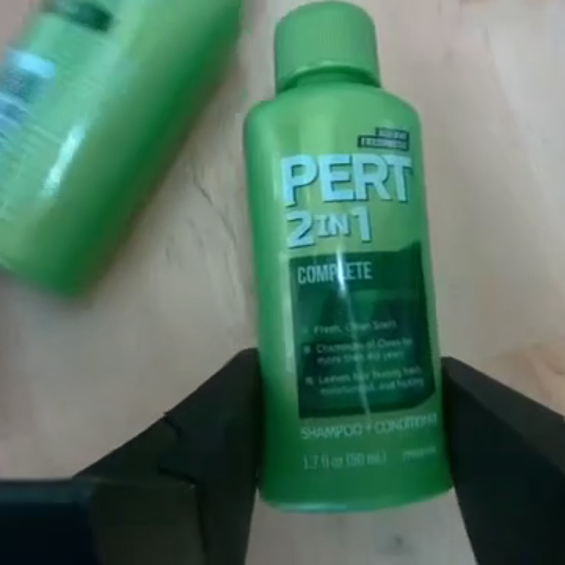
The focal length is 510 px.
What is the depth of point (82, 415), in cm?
9.7
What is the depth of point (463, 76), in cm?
12.7
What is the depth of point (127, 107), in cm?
9.1
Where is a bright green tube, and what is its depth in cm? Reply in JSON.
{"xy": [355, 457], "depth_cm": 8.4}
